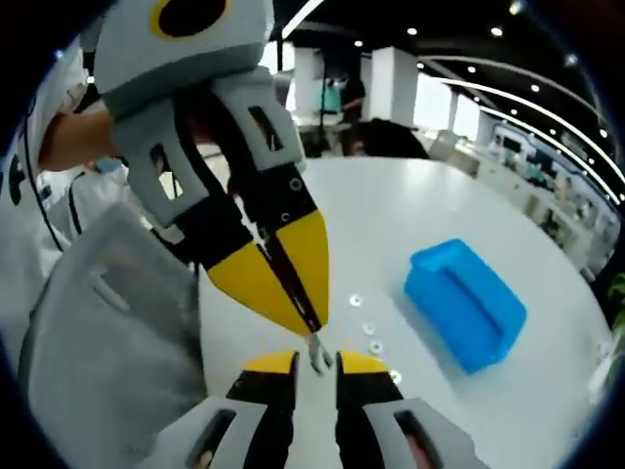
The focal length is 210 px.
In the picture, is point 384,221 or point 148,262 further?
point 384,221

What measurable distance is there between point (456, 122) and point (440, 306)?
6054 mm

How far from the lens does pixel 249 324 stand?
215 millimetres

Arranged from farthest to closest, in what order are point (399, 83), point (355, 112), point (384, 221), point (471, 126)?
point (471, 126) > point (399, 83) > point (355, 112) > point (384, 221)

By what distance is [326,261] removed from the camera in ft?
0.272

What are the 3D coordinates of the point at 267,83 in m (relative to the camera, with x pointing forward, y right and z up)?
(0.065, -0.020, 0.070)

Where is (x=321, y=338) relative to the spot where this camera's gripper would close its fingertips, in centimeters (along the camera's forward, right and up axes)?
(8.1, 0.3, -3.2)

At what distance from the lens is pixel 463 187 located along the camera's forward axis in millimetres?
642

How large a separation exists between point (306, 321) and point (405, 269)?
252 mm

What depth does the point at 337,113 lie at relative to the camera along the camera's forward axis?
1.499 m

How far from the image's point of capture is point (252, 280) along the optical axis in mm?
71

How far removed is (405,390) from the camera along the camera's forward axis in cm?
15.8

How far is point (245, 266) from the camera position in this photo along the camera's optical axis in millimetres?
70

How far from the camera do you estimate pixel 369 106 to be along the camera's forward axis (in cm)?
330.4

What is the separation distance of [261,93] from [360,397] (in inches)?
4.89

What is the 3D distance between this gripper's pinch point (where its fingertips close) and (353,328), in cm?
10.3

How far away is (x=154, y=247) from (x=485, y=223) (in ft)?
2.356

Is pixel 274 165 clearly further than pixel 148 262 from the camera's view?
No

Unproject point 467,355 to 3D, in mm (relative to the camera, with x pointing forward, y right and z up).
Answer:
(162, 169, -117)

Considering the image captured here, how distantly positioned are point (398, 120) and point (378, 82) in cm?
85.4

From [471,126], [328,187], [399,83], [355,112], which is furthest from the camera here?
[471,126]

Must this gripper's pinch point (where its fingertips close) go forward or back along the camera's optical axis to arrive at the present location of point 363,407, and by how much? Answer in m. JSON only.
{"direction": "back", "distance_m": 0.074}

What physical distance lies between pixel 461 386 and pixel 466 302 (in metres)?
0.129

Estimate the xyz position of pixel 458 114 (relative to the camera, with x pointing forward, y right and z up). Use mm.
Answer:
(3549, 3741, 3525)

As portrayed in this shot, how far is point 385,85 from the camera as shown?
2.687 meters

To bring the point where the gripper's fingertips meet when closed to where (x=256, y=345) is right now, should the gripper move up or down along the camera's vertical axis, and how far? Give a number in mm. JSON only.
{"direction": "down", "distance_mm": 39}
